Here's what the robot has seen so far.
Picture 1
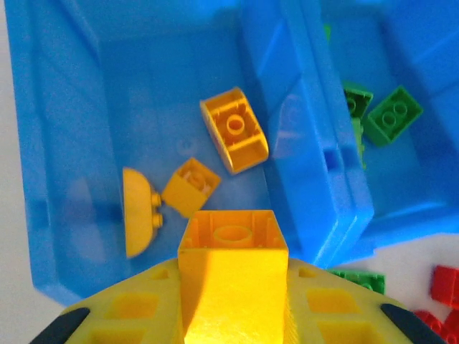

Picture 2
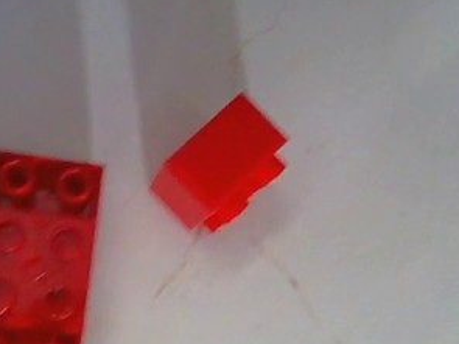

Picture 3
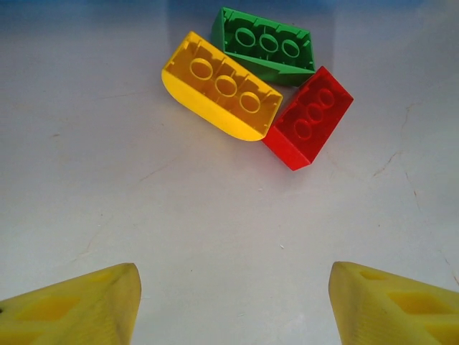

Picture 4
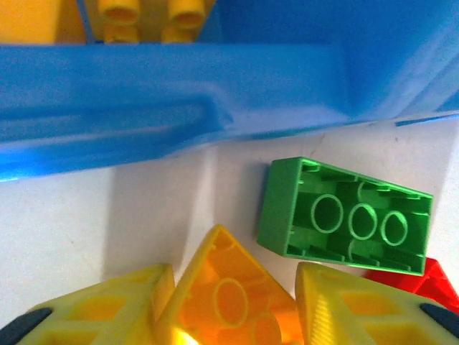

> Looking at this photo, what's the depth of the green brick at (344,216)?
The depth is 0.100 m.
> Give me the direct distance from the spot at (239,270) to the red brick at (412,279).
Estimated: 0.074 m.
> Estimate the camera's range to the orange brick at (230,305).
Roughly 0.081 m from the viewpoint.
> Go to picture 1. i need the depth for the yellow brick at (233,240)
0.093 m.
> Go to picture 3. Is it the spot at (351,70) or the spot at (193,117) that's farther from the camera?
The spot at (351,70) is farther.
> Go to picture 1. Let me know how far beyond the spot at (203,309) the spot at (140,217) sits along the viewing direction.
Approximately 0.131 m.
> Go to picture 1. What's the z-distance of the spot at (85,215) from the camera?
Maybe 0.165 m.
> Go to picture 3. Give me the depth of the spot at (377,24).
0.259 m, roughly.
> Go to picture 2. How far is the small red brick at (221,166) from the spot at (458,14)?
Around 0.126 m, point to point.
